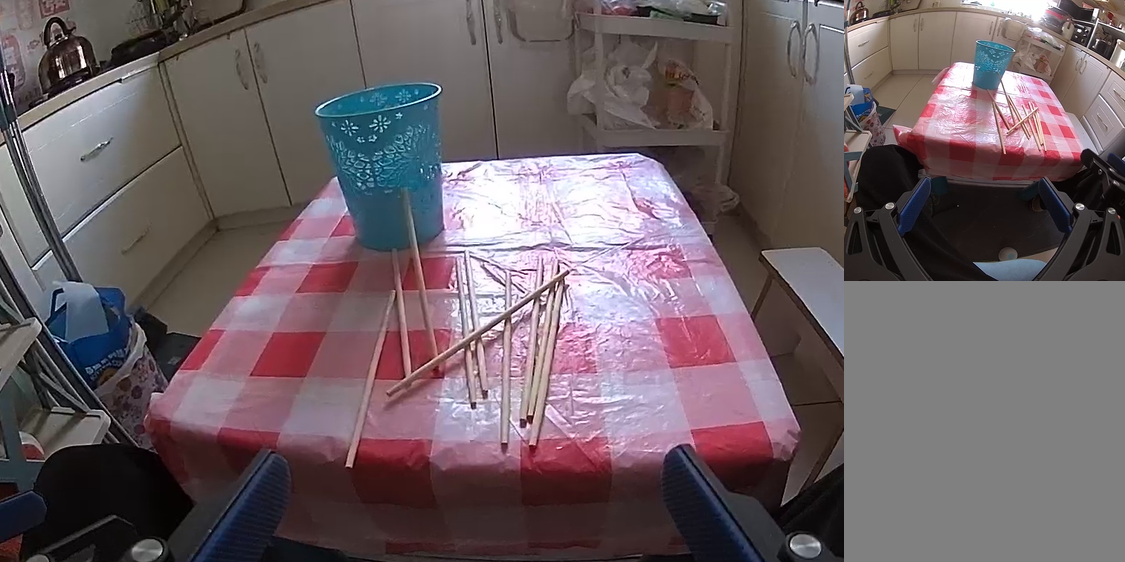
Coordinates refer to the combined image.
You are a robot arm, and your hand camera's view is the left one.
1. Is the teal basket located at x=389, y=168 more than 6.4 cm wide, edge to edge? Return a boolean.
true
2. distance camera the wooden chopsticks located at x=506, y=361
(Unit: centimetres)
approx. 33.2 cm
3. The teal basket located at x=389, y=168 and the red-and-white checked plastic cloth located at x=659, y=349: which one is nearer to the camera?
the red-and-white checked plastic cloth
